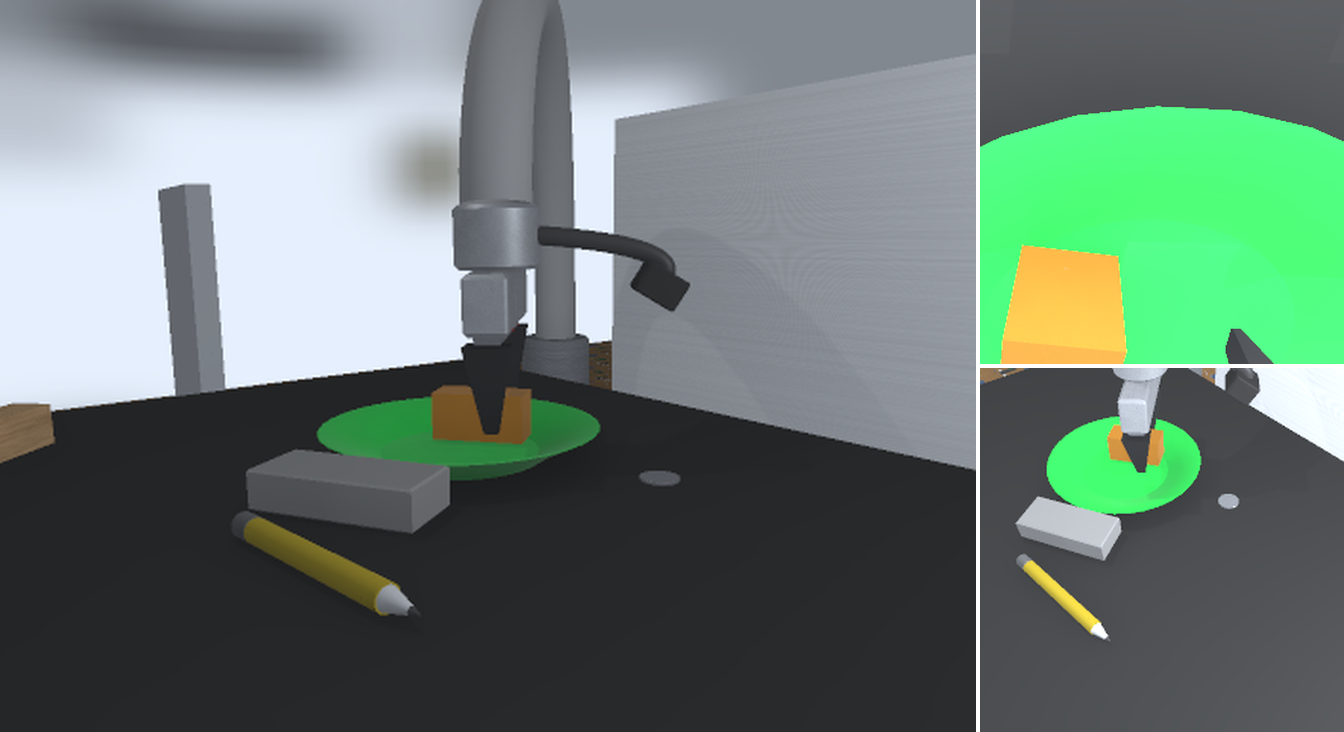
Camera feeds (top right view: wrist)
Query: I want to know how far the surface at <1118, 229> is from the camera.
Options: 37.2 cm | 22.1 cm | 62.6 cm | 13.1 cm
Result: 13.1 cm
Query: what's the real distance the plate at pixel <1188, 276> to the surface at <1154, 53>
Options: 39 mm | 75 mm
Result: 75 mm
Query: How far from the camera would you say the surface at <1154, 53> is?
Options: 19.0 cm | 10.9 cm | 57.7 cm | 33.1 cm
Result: 10.9 cm
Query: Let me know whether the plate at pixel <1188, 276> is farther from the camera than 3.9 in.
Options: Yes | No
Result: Yes
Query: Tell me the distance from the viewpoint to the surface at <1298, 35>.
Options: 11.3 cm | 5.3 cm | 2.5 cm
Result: 11.3 cm
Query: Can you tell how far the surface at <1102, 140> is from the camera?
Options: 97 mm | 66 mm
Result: 97 mm
